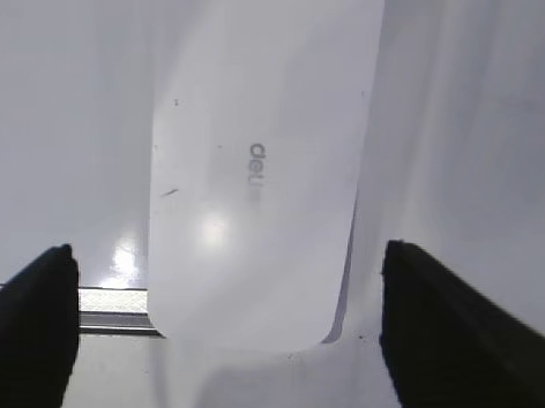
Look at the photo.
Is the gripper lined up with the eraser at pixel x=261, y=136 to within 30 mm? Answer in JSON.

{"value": true}

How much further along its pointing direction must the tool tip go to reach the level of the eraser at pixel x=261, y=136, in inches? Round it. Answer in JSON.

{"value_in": 2}

